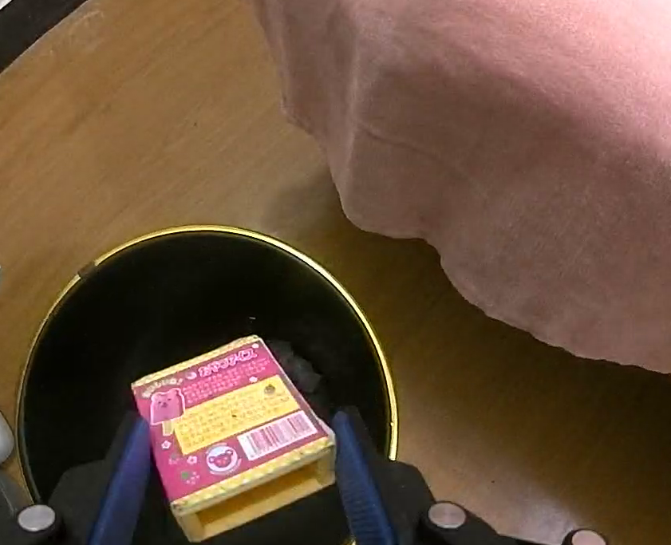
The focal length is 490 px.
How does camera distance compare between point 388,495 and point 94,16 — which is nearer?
point 388,495

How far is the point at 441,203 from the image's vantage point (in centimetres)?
28.8

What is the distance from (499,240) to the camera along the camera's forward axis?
10.23 inches

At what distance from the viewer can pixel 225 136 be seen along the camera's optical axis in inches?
23.69

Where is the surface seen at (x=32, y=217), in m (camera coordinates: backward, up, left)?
(-0.564, 0.081, 0.400)

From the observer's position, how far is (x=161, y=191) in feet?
1.886

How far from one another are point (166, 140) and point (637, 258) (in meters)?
0.564

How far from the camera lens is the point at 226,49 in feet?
2.137

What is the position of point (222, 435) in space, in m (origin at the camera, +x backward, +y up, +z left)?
(-0.116, -0.041, 0.028)

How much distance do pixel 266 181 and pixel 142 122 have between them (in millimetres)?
201

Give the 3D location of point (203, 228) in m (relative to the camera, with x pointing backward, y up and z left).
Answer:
(-0.295, 0.028, 0.081)

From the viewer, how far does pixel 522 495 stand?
477mm

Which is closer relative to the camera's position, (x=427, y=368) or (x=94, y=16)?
(x=427, y=368)

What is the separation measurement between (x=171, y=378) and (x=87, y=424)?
0.261m

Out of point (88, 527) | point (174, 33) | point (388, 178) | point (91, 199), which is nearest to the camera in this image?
point (88, 527)

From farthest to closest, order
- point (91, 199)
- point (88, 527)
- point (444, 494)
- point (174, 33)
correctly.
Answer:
point (174, 33), point (91, 199), point (444, 494), point (88, 527)

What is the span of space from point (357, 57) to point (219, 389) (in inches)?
7.61

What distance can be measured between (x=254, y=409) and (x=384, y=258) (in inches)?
17.40

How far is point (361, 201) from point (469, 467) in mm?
322

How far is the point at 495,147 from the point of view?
218 millimetres

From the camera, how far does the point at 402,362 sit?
0.519m

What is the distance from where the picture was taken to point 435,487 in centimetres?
48.0

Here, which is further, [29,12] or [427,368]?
[29,12]
